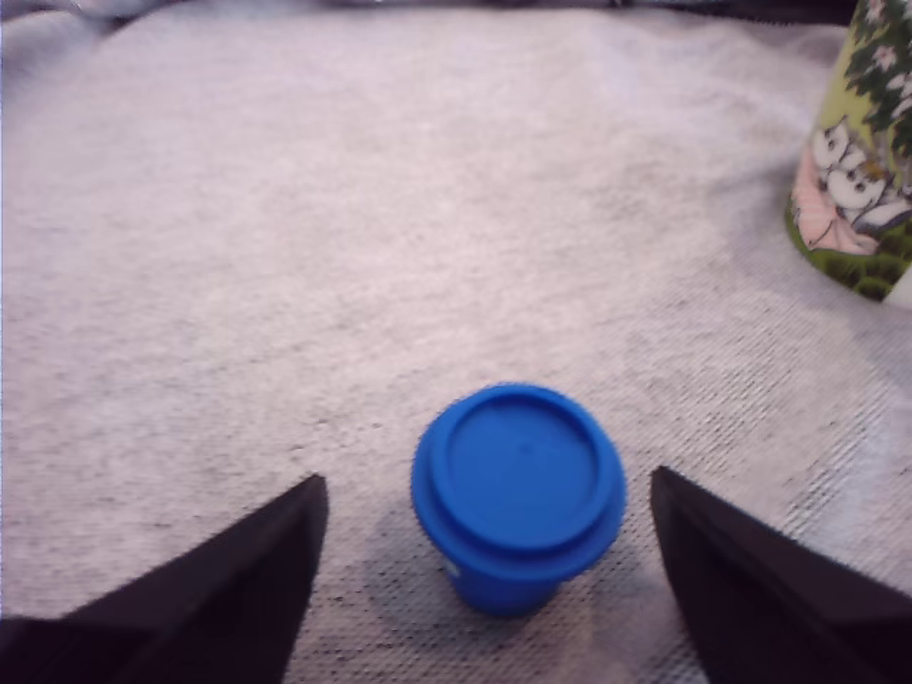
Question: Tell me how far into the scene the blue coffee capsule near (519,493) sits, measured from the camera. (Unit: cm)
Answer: 10.4 centimeters

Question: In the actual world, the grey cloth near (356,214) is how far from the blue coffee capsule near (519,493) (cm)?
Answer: 12.9 centimeters

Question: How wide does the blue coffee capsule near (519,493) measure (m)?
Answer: 0.034 meters

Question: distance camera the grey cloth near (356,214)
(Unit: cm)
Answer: 20.7 centimeters

